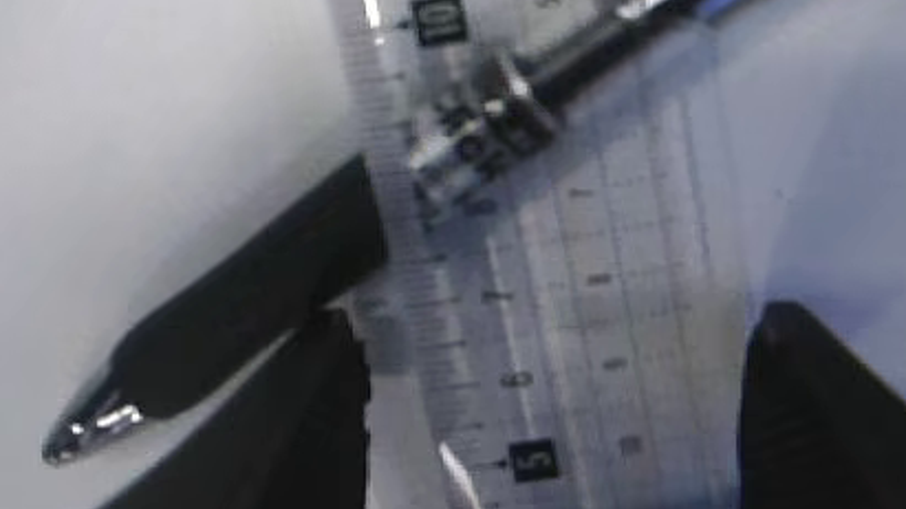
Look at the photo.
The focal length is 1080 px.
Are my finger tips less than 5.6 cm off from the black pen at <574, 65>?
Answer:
yes
